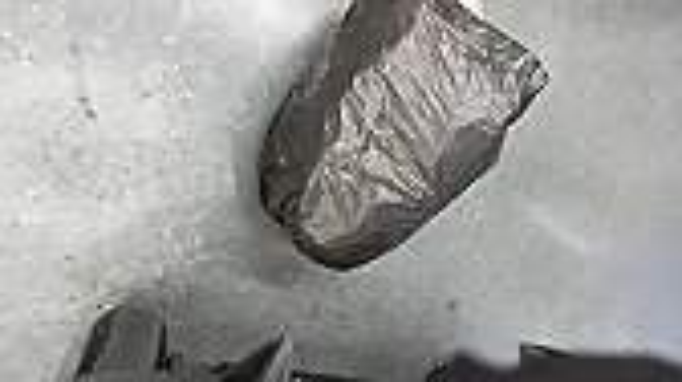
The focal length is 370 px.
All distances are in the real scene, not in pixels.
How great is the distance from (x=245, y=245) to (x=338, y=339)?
0.23m

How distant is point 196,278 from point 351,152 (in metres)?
0.29

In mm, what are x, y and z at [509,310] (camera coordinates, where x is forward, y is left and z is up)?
(831, -380, -270)

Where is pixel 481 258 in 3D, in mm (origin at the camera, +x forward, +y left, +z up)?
(768, -292, -139)

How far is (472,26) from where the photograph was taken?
1.187ft

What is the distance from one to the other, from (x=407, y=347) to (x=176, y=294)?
43.1 cm

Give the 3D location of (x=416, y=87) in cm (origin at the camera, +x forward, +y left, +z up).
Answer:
(36.1, -7.4, 10.2)

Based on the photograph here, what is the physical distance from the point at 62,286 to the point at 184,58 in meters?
0.32

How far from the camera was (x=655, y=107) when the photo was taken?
1.00 metres

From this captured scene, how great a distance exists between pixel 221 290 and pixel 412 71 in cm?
38.5

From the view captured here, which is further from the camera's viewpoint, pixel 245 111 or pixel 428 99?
pixel 245 111

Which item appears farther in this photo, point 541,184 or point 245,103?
point 541,184

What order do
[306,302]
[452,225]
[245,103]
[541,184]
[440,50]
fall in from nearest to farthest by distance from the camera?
[440,50], [245,103], [306,302], [452,225], [541,184]

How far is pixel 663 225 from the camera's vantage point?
110.9 cm

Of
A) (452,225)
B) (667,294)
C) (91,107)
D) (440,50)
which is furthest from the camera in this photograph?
(667,294)

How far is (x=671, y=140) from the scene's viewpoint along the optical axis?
1064 mm

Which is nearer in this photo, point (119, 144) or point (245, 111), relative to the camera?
point (119, 144)

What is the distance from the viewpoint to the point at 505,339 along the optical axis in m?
0.84

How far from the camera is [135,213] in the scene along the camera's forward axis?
1.518ft

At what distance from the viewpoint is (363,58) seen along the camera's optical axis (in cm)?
36.2

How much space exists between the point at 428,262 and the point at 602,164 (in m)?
0.58

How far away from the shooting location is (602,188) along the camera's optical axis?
0.94 m

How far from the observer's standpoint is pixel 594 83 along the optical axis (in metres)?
0.87
